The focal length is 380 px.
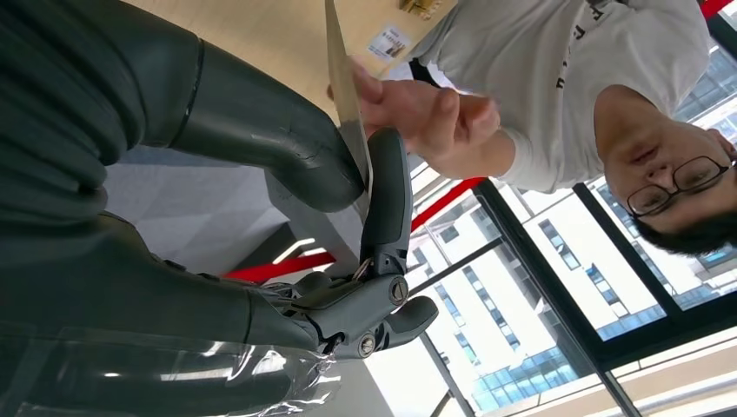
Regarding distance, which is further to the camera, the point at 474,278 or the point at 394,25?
the point at 474,278

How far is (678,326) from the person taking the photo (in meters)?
2.933

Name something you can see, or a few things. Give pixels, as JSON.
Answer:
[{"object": "thin pale card", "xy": [346, 95]}]

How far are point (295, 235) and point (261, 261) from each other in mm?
435

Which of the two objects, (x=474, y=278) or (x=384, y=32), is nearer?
(x=384, y=32)

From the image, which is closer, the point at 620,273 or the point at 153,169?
the point at 153,169

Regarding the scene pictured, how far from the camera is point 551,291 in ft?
10.750

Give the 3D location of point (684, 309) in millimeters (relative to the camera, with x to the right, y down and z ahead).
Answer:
(2521, 766, 2946)

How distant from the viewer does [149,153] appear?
5.416 feet

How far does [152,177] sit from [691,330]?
12.748 ft

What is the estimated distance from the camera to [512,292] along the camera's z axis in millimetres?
3603

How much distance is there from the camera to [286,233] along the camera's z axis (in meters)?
3.358

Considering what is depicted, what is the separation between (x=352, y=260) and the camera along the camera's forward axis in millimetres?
1329

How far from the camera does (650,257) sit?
10.162ft

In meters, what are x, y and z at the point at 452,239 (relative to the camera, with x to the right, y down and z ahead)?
(0.900, 0.274, 3.979)

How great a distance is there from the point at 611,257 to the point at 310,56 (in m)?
3.543

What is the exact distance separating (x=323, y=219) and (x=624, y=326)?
307.4cm

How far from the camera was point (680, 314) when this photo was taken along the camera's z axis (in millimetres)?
2949
